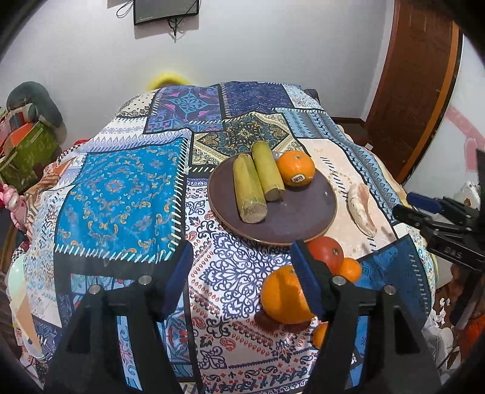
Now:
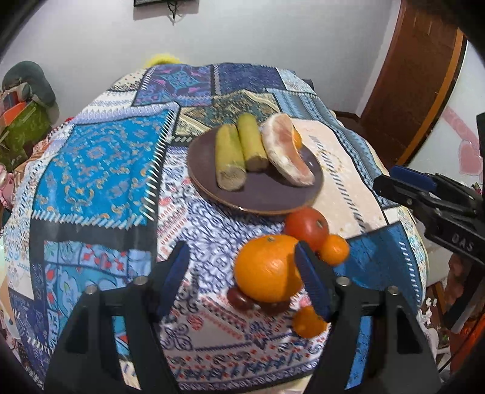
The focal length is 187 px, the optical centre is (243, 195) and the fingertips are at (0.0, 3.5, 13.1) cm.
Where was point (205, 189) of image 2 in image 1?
[228, 224]
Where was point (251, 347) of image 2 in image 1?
[277, 362]
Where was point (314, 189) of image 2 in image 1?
[329, 216]
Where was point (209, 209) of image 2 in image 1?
[234, 242]
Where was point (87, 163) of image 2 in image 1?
[107, 198]
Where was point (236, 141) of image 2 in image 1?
[253, 173]
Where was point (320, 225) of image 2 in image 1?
[336, 253]
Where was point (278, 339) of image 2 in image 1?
[301, 353]
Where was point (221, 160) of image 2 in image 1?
[241, 194]
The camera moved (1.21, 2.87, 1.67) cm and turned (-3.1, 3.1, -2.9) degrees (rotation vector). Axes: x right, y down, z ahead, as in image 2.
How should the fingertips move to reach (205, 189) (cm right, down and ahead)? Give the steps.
In image 1: (228, 224)
Lens distortion: small
With the camera's turn undone = (228, 224) rotated by (3.1, -3.1, 2.9) degrees = (217, 213)
Parallax in y = 213 - 189 = 24 px
Pixels from centre = 213 - 195 = 18 px
Depth = (focal length * move down - pixels from centre * move ahead) / parallax = (187 * 2.87 - 18 * 1.67) / 24 = (536.69 - 30.06) / 24 = 506.63 / 24 = 21.1 cm
Right of the camera = (x - centre x) * depth / focal length = (205 - 243) * 21.1 / 187 = -4.3 cm
Down from the camera = (y - centre y) * depth / focal length = (189 - 195) * 21.1 / 187 = -0.7 cm
From the fingertips = (right, down, depth) - fingertips = (-4.3, -0.7, 21.1) - (0.0, 3.5, 13.1) = (-4.3, -4.2, 8.0) cm
Is that point where the fingertips would close? no
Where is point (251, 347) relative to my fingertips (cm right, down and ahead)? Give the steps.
In image 1: (277, 362)
Lens distortion: too large to triangulate
Depth by eye ≈ 12.3 cm
Right of the camera ≈ 0.7 cm
Down from the camera ≈ 13.3 cm
From the fingertips = (right, down, depth) - fingertips = (0.7, 13.3, 12.3) - (0.0, 3.5, 13.1) = (0.7, 9.8, -0.8) cm
Is that point where the fingertips would close? no
